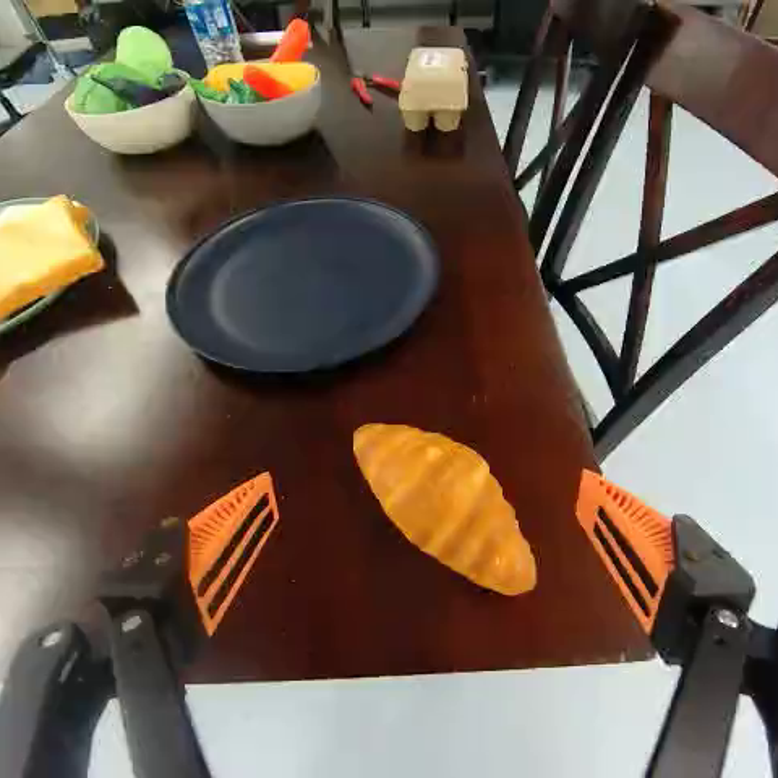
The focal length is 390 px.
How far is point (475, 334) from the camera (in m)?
0.35
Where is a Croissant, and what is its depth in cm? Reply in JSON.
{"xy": [444, 506], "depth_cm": 21.7}
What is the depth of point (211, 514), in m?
0.14
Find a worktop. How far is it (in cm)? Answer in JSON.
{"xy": [218, 406], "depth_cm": 30.7}
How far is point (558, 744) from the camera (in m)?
0.72
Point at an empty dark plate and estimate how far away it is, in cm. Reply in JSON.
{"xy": [305, 289], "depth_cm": 37.6}
